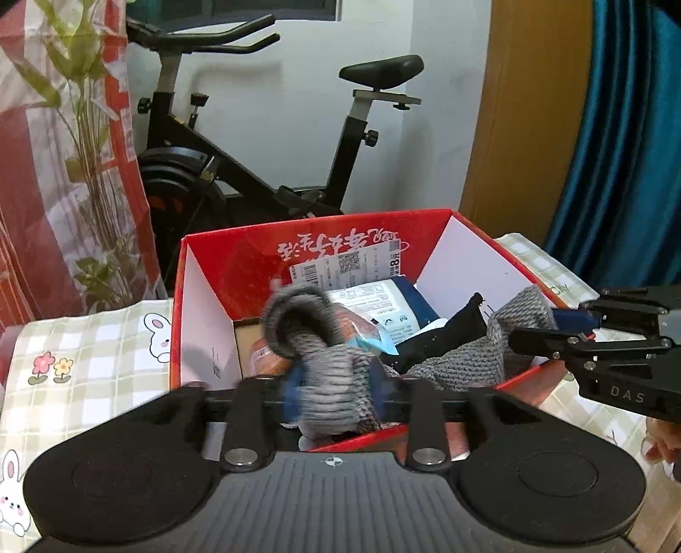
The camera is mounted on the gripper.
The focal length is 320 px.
In the comparison between the spot at pixel (593, 280) and the spot at pixel (403, 189), the closer to the camera is the spot at pixel (593, 280).
The spot at pixel (423, 166) has a depth from the camera of 101.6 centimetres.
Going straight from the spot at pixel (593, 280) to the spot at pixel (268, 79) covers 126.4 centimetres.
The range from the camera to the spot at pixel (67, 289) is 45.0 centimetres.
